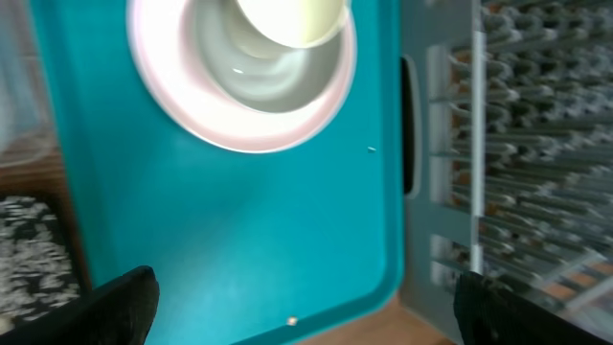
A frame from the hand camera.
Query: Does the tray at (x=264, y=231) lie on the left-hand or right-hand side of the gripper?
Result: Left, judging by the image.
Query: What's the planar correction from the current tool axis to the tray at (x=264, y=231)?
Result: Go 4.1 cm left and 11.4 cm down.
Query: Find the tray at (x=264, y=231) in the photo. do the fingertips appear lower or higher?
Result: In the photo, the fingertips appear lower than the tray at (x=264, y=231).
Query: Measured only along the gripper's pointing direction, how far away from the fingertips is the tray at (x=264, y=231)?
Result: Something like 17.9 cm.
